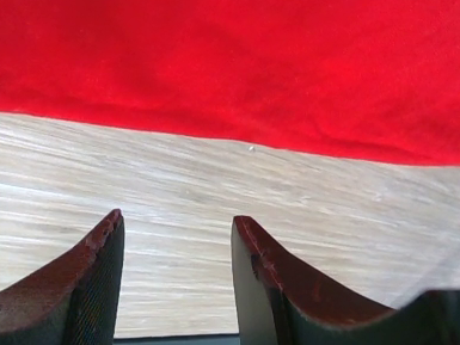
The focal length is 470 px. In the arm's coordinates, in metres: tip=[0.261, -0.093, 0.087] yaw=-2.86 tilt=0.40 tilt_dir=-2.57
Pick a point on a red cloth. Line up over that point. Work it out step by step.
Red cloth: at (376, 16)
Spot straight below the gripper: (118, 97)
Gap right in the picture ~ 0.128 m
Gap up in the picture ~ 0.013 m
Picture right, in the arm's axes = (cos(yaw), sin(yaw)) = (cos(-2.86), sin(-2.86)) = (-0.961, -0.278)
Picture up, in the arm's axes = (-sin(yaw), cos(yaw)) = (0.278, -0.961)
Move = gap right * picture right + gap up * picture up = 0.128 * (-0.961, -0.278) + 0.013 * (0.278, -0.961) = (-0.119, -0.048) m
Target = tip + move = (0.261, -0.093) + (-0.119, -0.048) = (0.142, -0.141) m
Length of the move = sqrt((-0.119)**2 + (-0.048)**2) = 0.128 m
Lined up before moving (within 0.02 m)? 0.128 >= 0.02, so no
